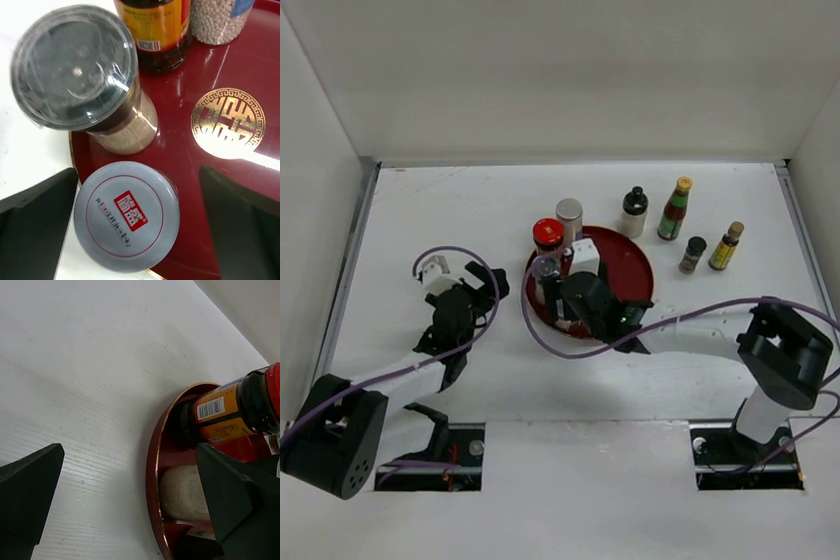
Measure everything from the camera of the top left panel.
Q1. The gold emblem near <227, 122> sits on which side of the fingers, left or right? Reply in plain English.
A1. In this image, the gold emblem near <227, 122> sits on the gripper's right.

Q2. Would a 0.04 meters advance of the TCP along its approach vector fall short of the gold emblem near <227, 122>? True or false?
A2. true

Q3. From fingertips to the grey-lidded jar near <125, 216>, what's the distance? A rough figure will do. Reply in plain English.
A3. The Euclidean distance from the gripper fingertips to the grey-lidded jar near <125, 216> is 4 centimeters.

